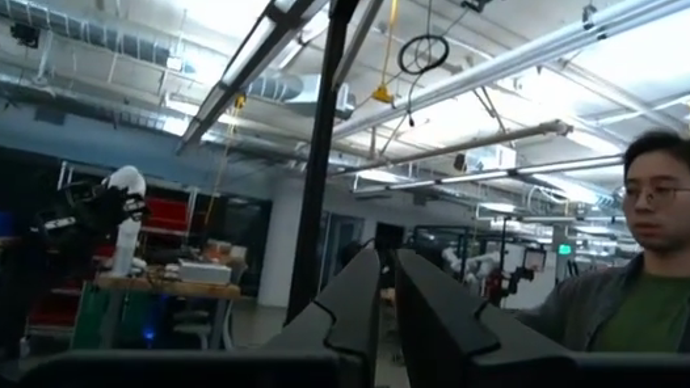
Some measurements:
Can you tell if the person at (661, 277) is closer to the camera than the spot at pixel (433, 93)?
yes
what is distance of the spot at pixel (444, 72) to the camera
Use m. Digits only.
3.555
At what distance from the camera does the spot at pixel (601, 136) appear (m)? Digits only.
3.827
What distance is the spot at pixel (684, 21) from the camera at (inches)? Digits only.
99.3
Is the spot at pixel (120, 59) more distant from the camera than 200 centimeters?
yes
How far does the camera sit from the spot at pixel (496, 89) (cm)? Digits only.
369.6
